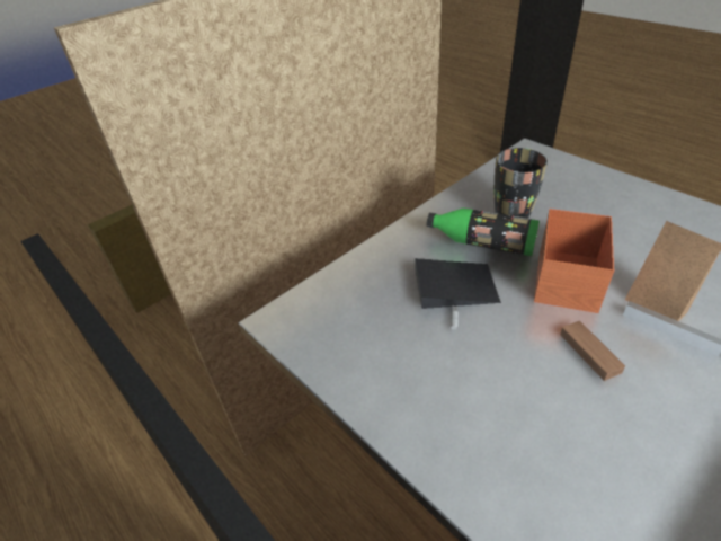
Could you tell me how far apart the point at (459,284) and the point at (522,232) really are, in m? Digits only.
0.151
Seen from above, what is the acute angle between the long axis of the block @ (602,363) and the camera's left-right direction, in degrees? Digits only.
68
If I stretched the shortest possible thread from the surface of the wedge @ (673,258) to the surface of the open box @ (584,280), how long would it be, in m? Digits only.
0.041
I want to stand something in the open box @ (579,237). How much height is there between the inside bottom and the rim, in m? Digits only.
0.093
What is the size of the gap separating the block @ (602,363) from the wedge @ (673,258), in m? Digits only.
0.113
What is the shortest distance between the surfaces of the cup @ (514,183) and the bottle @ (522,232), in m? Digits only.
0.025
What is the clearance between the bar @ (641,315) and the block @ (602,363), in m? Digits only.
0.083
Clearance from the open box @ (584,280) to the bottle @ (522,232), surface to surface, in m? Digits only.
0.011
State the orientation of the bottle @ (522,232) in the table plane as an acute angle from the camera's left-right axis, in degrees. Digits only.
22
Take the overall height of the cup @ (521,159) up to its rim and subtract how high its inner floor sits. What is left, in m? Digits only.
0.131
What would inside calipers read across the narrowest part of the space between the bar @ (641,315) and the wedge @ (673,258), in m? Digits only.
0.012
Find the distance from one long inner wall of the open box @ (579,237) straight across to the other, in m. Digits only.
0.098
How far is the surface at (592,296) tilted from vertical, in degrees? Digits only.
0
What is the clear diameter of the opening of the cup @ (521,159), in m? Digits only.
0.089
